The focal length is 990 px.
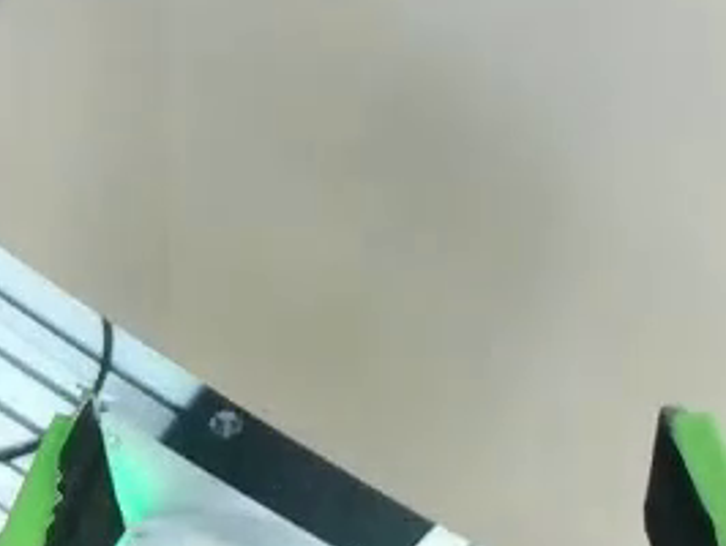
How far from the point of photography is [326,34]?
31.2 cm

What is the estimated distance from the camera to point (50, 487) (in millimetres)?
120

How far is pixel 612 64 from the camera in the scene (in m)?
0.321

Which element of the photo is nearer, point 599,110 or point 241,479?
point 599,110

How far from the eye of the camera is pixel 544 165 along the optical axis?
0.333 metres

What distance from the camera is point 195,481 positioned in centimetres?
54.5

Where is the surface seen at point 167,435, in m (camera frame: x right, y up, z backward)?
(-0.105, -0.089, -0.527)

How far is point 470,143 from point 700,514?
0.741ft

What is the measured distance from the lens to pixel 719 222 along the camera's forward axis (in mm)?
345

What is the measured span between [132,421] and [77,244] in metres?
0.216

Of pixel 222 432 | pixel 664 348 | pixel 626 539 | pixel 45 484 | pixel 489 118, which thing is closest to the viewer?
pixel 45 484

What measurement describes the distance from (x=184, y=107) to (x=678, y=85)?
16.8cm

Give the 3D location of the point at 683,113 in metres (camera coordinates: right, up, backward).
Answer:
(0.111, 0.054, -0.328)

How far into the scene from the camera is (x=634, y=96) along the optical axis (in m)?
0.325

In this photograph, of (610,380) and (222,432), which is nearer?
(610,380)

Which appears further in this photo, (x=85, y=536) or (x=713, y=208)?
(x=713, y=208)

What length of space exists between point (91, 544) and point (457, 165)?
0.227 m

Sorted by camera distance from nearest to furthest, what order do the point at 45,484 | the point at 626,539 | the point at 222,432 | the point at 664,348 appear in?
1. the point at 45,484
2. the point at 664,348
3. the point at 626,539
4. the point at 222,432

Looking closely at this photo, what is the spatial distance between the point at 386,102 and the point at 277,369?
0.346ft

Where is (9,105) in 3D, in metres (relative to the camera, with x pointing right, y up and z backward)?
(-0.119, 0.055, -0.316)

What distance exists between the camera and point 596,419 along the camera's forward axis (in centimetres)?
37.4

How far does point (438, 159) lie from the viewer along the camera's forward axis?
33.1cm

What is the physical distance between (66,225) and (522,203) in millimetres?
158
